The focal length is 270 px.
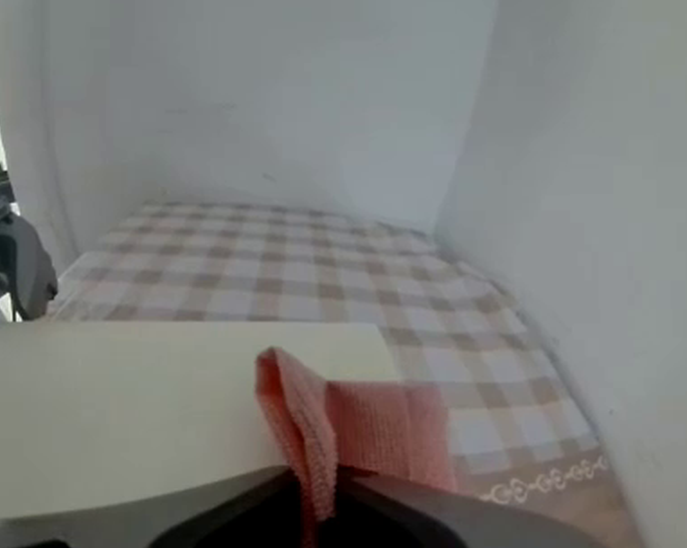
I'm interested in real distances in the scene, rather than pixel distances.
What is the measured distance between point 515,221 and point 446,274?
14.7cm

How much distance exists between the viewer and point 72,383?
0.331 feet

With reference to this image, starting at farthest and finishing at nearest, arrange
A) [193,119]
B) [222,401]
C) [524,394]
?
[193,119] → [524,394] → [222,401]

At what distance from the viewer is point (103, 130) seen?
0.45m

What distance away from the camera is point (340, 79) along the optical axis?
500mm

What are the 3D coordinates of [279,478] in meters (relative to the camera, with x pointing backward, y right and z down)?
(-0.074, -0.021, 0.070)

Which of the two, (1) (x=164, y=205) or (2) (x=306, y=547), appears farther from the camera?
(1) (x=164, y=205)

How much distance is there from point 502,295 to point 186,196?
64.2cm

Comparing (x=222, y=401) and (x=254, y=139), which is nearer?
(x=222, y=401)

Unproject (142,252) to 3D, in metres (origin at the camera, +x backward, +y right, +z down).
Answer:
(-0.332, -0.281, -0.042)

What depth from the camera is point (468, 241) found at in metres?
0.54

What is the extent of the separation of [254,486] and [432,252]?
471 mm

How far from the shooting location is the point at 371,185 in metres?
0.60

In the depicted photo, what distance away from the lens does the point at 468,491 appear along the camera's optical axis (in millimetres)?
147

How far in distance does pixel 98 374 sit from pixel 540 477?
33.2 cm

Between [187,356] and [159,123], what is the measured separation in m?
0.58

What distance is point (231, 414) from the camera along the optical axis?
114 millimetres

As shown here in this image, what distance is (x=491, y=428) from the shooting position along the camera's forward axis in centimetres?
19.9

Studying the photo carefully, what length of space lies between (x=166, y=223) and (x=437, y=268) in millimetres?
463

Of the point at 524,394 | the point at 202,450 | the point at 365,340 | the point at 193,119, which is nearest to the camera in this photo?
the point at 202,450

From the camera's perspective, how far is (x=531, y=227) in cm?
38.7

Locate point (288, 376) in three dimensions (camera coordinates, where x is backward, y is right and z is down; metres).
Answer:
(-0.102, -0.022, 0.041)
